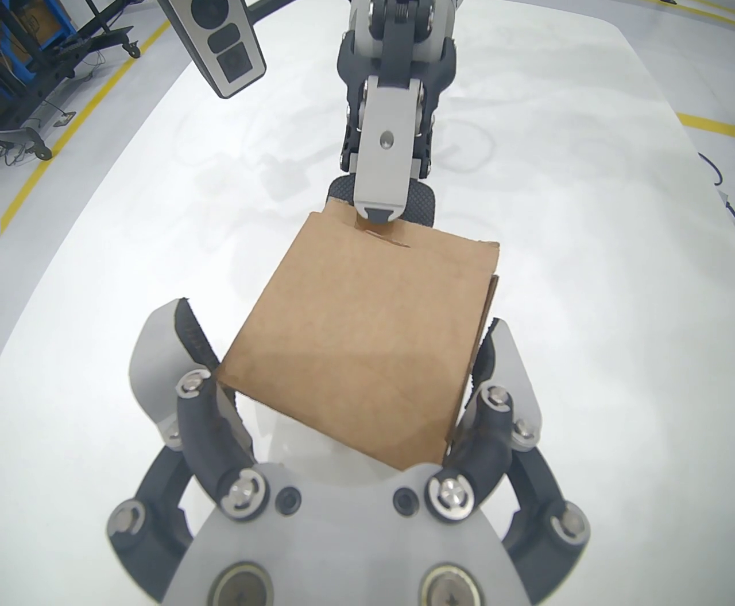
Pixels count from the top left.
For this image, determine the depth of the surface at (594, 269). 19.4 centimeters or so.
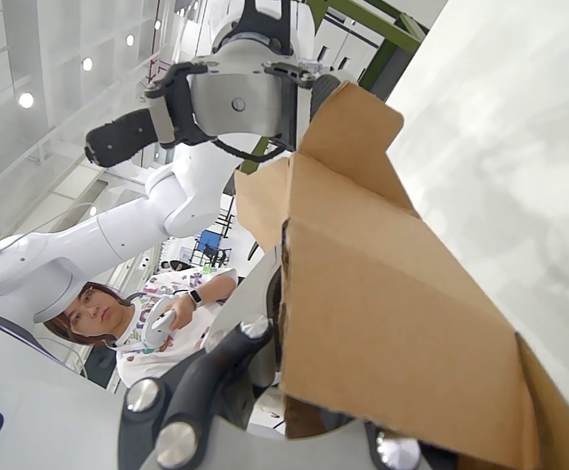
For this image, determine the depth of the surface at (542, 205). 20.0 centimeters or so.
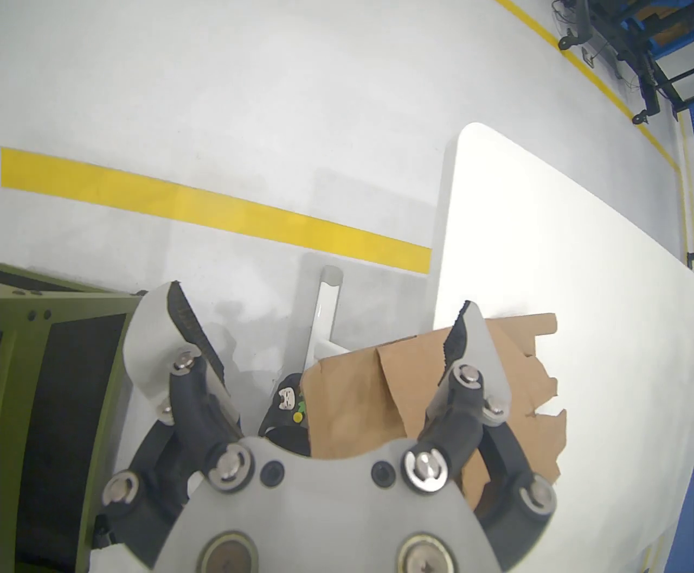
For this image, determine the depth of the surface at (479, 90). 109.1 centimeters or so.
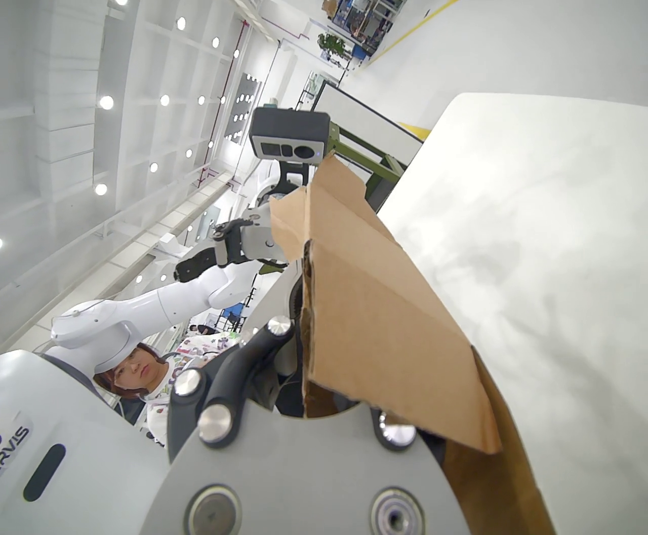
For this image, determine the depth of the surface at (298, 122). 19.2 centimeters or so.
